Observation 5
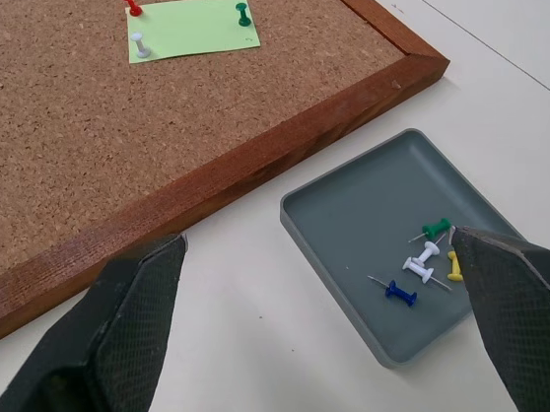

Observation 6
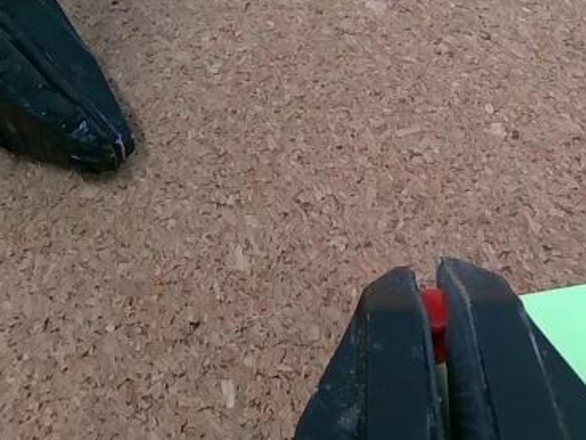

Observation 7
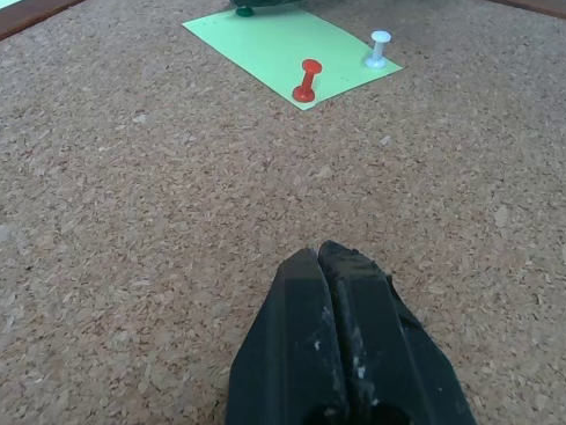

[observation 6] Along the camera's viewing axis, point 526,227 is 11.3 cm out.
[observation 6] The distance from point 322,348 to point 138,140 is 6.3 cm.
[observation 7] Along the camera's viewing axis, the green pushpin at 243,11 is 19.7 cm out.
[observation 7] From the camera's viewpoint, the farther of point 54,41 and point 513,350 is point 54,41.
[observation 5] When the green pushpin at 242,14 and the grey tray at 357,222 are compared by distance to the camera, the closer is the grey tray.
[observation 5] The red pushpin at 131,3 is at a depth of 22.9 cm.
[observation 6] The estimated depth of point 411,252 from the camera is 11.2 cm.
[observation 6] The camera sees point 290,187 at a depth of 12.5 cm.
